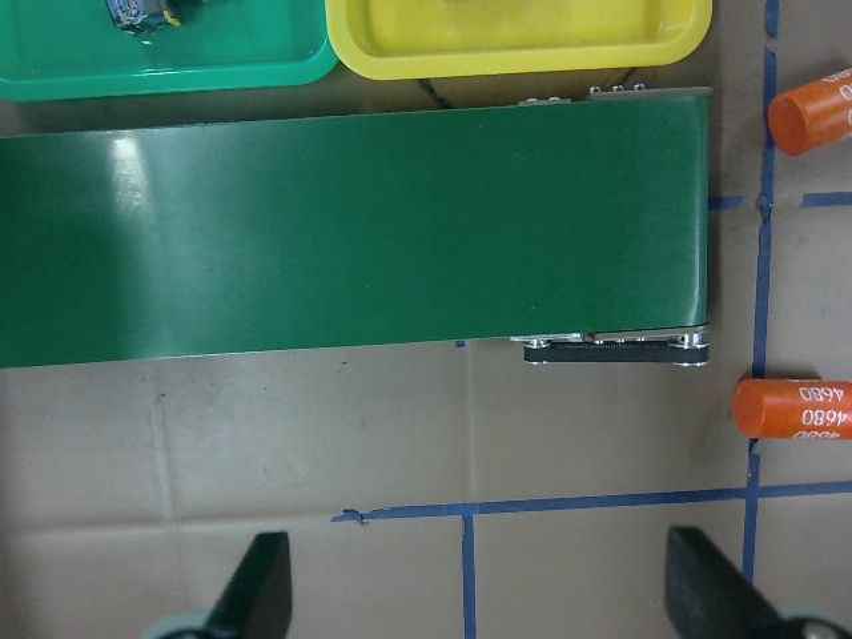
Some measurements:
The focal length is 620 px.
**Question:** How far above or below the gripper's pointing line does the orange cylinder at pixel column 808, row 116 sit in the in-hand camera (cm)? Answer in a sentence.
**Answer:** That's 17.5 cm up, gripper frame.

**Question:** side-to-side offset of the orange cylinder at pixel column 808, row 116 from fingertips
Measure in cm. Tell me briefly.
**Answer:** Best guess: 25.4 cm to the right.

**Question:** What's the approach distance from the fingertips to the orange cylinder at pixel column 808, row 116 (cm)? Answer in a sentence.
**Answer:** I'd say 28.6 cm.

